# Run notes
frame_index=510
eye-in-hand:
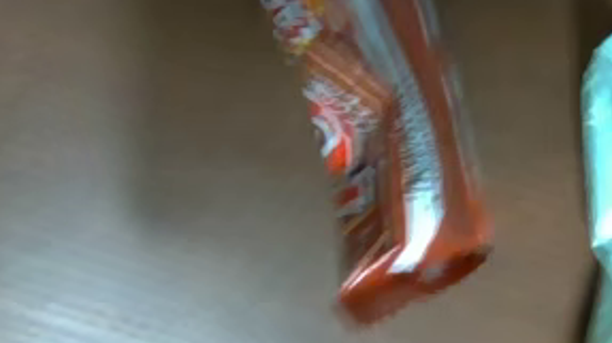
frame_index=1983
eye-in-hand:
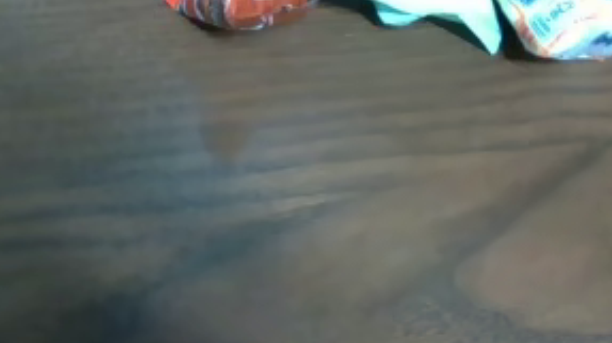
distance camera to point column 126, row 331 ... 19 centimetres
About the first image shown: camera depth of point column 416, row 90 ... 18 centimetres
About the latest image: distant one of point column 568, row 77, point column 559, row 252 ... point column 568, row 77
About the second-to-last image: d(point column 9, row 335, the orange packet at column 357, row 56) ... 12 centimetres
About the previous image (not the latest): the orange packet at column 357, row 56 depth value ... 18 centimetres
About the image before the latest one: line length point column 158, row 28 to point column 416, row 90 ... 7 centimetres
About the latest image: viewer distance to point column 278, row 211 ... 21 centimetres
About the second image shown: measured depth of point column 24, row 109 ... 21 centimetres
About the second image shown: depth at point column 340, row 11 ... 26 centimetres
